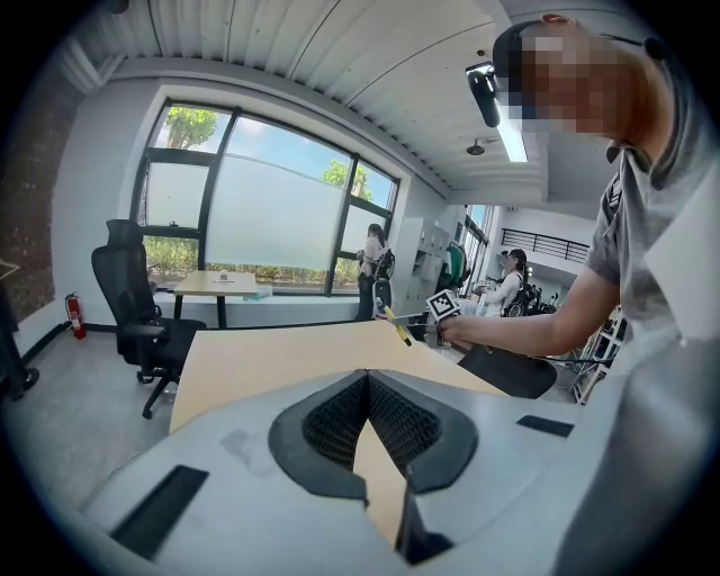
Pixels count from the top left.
farther one between pixel (419, 216) and pixel (298, 291): pixel (419, 216)
pixel (426, 243) camera range (m): 2.62
distance camera to pixel (392, 228) (m): 2.95
pixel (295, 360) z-depth (m): 0.57
